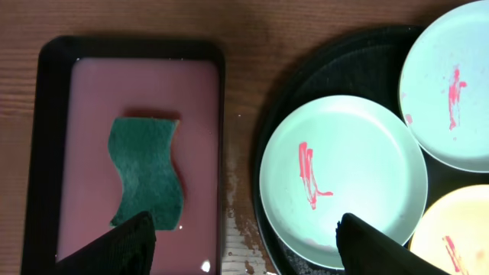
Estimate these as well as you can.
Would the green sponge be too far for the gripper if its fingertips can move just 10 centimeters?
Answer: yes
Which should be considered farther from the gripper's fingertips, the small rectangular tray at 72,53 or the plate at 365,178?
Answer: small rectangular tray
